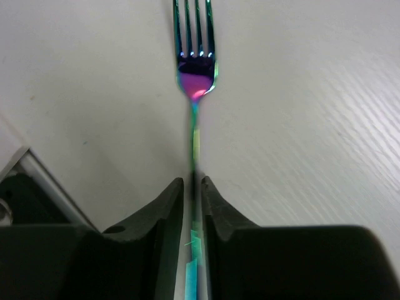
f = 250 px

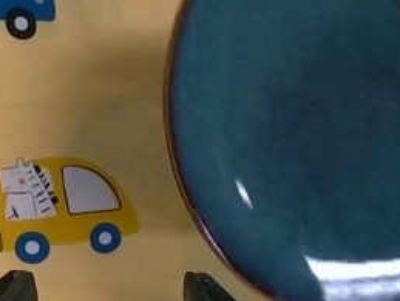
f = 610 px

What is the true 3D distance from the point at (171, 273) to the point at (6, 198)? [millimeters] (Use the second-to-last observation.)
141 millimetres

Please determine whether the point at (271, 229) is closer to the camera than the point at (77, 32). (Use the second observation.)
Yes

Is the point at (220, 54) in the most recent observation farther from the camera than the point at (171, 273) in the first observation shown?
Yes

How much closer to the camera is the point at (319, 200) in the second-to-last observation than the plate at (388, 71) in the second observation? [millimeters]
155 millimetres

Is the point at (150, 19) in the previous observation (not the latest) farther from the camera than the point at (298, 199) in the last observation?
No

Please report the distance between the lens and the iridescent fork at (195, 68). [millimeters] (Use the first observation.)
141 millimetres

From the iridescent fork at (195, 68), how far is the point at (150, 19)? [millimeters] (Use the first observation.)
41 millimetres

